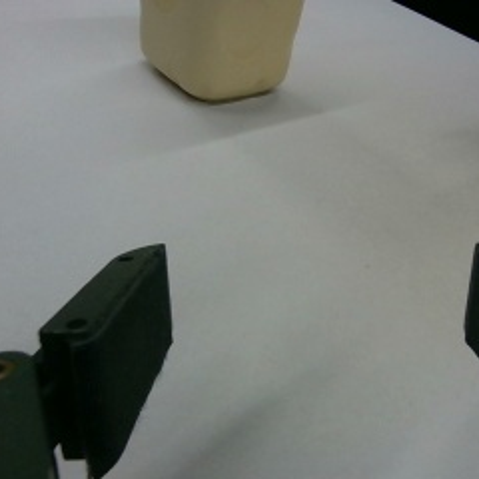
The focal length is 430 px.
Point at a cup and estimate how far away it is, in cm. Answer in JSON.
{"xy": [222, 46], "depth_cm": 24.8}
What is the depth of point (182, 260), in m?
0.181
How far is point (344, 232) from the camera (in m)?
0.217
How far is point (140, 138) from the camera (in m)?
0.239
